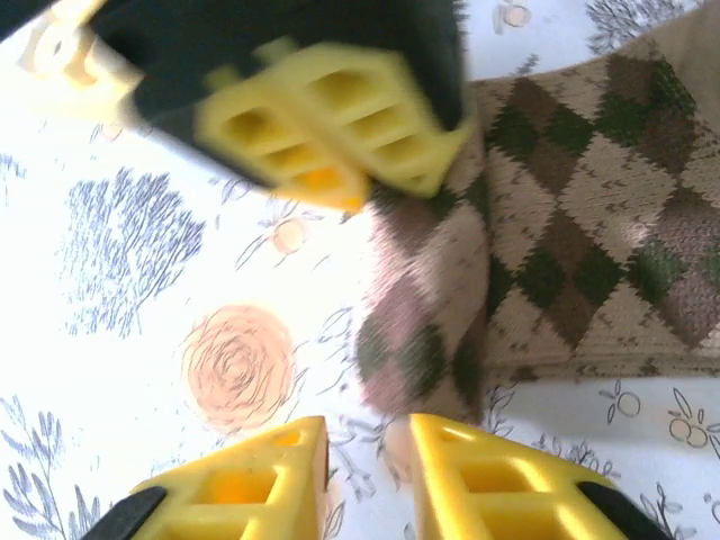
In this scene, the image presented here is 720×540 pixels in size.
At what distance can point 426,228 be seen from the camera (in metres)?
0.107

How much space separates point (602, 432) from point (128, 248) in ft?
0.505

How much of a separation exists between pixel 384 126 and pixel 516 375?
7.6cm

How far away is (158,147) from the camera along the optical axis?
0.502 feet

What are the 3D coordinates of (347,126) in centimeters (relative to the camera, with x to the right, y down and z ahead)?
(-0.3, -2.6, 8.1)

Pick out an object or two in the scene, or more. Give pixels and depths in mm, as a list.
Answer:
- argyle sock (585, 225): 115 mm

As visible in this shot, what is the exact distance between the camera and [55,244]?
15.3cm

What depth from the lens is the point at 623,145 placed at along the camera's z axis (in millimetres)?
116

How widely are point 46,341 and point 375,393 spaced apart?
11.8 cm

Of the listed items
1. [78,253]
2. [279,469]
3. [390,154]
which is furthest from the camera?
[78,253]

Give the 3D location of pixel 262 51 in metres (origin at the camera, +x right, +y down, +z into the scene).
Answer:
(-0.014, -0.031, 0.062)

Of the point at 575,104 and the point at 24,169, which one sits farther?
the point at 24,169

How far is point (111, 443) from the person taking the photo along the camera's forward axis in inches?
5.36

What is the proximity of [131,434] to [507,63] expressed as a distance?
0.541 feet

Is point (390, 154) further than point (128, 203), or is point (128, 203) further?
point (128, 203)

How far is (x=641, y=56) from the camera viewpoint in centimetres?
11.9

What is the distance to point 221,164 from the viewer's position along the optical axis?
0.090m

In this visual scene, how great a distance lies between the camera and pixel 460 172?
0.372ft
